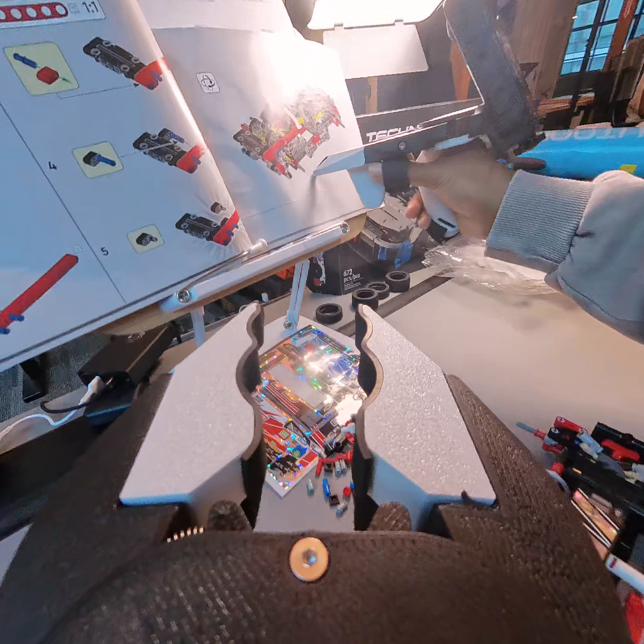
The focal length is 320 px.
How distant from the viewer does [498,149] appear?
280 millimetres

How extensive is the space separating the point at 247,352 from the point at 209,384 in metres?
0.02

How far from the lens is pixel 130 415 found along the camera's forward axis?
0.252 feet

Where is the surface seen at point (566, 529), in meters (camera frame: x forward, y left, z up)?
(0.058, -0.044, -0.038)

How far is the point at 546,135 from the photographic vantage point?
0.94 metres

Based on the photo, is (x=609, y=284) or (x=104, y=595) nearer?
(x=104, y=595)

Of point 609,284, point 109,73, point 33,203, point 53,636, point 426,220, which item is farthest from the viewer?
point 426,220

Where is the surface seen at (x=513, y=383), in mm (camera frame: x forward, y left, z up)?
(367, -214, -71)

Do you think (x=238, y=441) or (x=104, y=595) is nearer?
(x=104, y=595)

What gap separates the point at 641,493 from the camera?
0.680 ft

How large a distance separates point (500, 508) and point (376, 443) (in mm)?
26

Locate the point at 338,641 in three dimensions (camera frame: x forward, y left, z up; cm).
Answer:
(4.0, -0.2, -4.2)

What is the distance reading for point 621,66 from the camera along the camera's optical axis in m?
2.13

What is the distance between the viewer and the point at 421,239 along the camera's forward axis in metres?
0.61

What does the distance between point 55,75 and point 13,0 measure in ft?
0.12

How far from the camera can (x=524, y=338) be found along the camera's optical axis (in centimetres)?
43.3

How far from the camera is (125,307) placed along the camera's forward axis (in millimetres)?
229

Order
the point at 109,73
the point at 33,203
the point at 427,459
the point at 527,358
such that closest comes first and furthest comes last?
the point at 427,459, the point at 33,203, the point at 109,73, the point at 527,358

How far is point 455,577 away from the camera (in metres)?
0.05

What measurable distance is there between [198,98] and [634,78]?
2962mm

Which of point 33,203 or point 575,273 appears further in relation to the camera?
point 575,273

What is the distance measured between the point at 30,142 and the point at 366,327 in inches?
9.47

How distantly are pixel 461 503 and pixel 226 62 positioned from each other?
36.1cm
